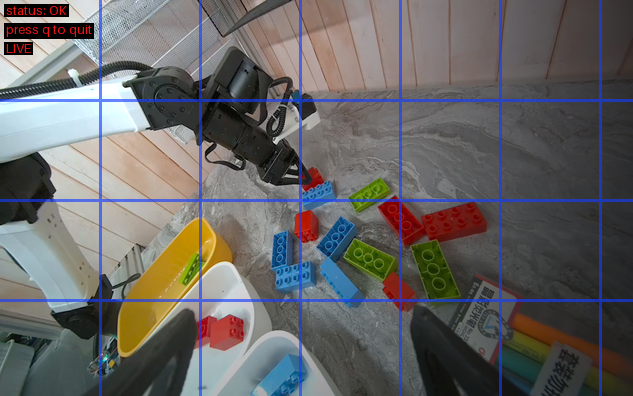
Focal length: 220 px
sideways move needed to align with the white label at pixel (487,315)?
18.4 centimeters to the right.
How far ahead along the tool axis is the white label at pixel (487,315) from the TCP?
8.0 centimeters.
